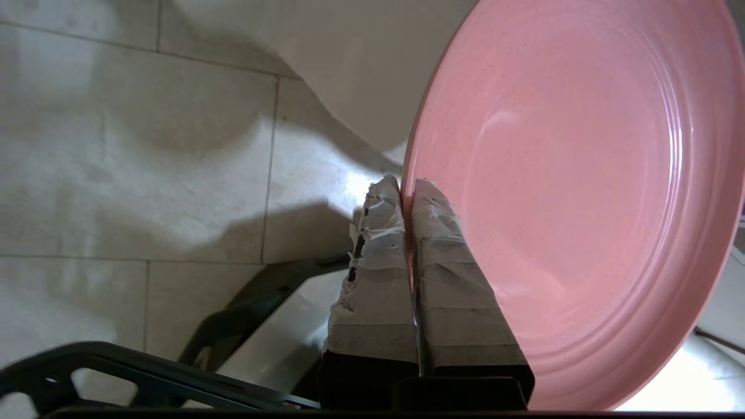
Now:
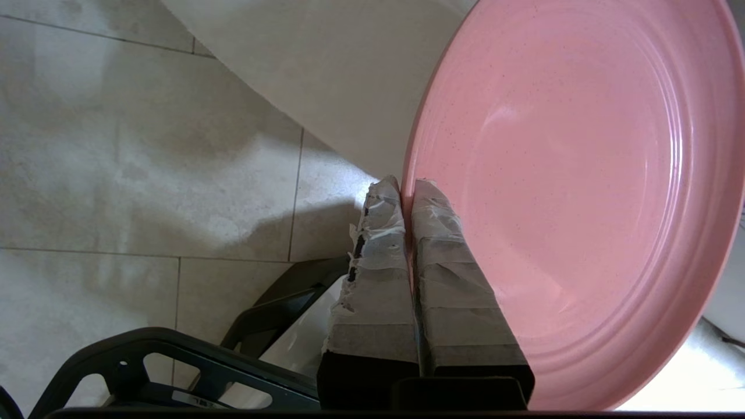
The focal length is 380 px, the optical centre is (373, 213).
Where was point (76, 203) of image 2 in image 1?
[37, 206]
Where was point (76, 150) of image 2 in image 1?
[35, 152]
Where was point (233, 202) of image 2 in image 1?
[202, 203]
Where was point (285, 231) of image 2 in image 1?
[257, 233]
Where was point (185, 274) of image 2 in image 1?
[154, 277]
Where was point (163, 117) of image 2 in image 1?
[127, 117]
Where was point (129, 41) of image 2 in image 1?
[89, 38]
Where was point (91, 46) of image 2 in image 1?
[48, 43]
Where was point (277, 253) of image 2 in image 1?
[249, 255]
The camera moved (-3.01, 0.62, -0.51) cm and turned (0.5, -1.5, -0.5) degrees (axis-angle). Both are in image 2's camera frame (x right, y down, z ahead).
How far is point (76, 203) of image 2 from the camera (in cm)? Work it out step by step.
Same point in image 1: (37, 206)
Lens distortion: small
Without the rotation = (37, 206) rotated by (-0.5, 1.5, 0.5) degrees = (54, 207)
Disparity in x = 54 - 76 = -22 px
Pixels from centre = 54 - 373 = -319 px
Depth = (focal length * move right - pixels from centre * move ahead) / disparity = (380 * (-3.01) - (-319) * (-0.51)) / (-22) = (-1143.8 - 162.69) / (-22) = -1306.49 / (-22) = 59.4 cm
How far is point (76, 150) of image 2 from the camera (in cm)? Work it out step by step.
Same point in image 1: (35, 152)
Lens distortion: small
Without the rotation = (35, 152) rotated by (-0.5, 1.5, 0.5) degrees = (53, 154)
Disparity in x = 53 - 76 = -23 px
Pixels from centre = 53 - 373 = -320 px
Depth = (focal length * move right - pixels from centre * move ahead) / disparity = (380 * (-3.01) - (-320) * (-0.51)) / (-23) = (-1143.8 - 163.2) / (-23) = -1307 / (-23) = 56.8 cm
